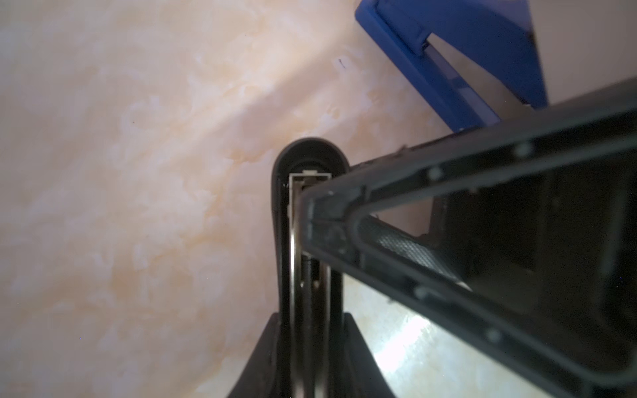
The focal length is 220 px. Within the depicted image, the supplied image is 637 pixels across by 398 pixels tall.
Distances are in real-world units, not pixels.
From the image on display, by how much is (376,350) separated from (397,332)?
0.01 meters

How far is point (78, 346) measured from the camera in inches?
4.14

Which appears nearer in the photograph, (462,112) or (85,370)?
(85,370)

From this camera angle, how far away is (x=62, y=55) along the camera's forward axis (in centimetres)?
12.2

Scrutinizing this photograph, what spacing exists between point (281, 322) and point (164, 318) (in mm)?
71

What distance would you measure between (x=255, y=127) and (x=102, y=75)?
0.09 meters

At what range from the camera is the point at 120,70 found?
125 mm

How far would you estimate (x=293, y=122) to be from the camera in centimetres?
13.4

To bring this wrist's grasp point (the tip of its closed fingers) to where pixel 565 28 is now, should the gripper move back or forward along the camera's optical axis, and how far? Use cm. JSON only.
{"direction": "back", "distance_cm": 2.2}

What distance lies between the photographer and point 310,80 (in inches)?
5.47

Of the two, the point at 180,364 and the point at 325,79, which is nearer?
the point at 180,364

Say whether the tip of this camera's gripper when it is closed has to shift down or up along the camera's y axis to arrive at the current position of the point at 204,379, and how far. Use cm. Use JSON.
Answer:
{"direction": "down", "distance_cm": 3.3}

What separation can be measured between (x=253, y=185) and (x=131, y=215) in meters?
0.06

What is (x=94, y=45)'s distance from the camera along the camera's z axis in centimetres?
12.5

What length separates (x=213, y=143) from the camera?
0.413 ft

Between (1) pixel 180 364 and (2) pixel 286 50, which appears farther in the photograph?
(2) pixel 286 50

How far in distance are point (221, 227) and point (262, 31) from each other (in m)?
0.12

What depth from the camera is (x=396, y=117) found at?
144mm

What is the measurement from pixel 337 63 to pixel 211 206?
0.11m

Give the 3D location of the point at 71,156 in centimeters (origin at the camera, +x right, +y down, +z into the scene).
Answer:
(-12.4, -2.0, 11.6)

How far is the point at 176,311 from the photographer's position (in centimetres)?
11.3

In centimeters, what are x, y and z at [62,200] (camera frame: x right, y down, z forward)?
(-12.5, 0.1, 11.2)

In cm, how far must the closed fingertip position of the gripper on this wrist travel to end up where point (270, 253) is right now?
4.2

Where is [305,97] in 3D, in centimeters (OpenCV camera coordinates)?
(-0.3, -5.8, 13.7)

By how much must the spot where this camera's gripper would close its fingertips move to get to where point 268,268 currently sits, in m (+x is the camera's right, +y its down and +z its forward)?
(-0.022, -0.015, 0.027)
